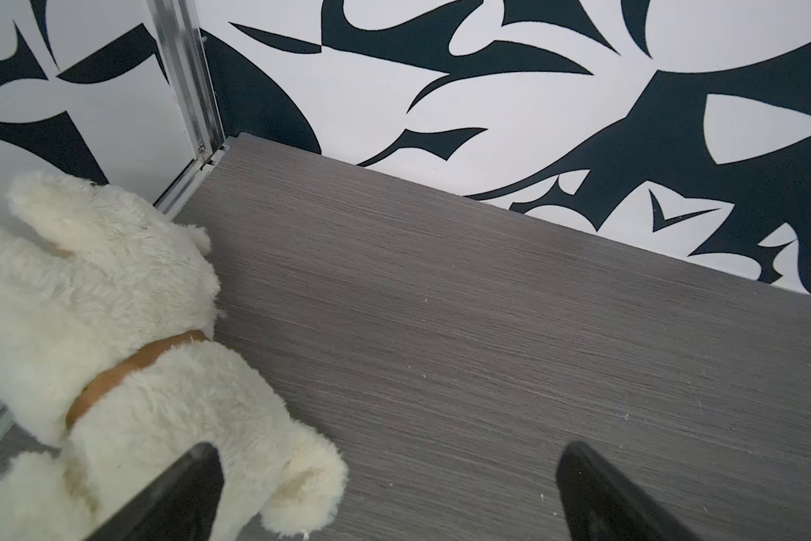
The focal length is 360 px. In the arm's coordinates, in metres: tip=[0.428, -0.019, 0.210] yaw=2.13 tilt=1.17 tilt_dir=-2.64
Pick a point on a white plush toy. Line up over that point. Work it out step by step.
White plush toy: pixel (63, 310)
Where the gripper would land: (339, 535)
Offset right in the picture: about -0.160 m
Offset up in the picture: about 0.081 m
Picture right, in the arm's axes = (cos(yaw), sin(yaw)) = (cos(2.13), sin(2.13)) = (-0.531, 0.848)
Picture up, in the arm's axes = (-sin(yaw), cos(yaw)) = (-0.848, -0.531)
Move = offset right * picture right + offset up * picture up = -0.160 * (-0.531, 0.848) + 0.081 * (-0.848, -0.531) = (0.016, -0.179) m
Goal = tip + move = (0.428, -0.019) + (0.016, -0.179) = (0.444, -0.198) m
Distance to move = sqrt(0.016^2 + (-0.179)^2) = 0.180 m
Lined up before the move (within 0.02 m)? 0.180 >= 0.02, so no
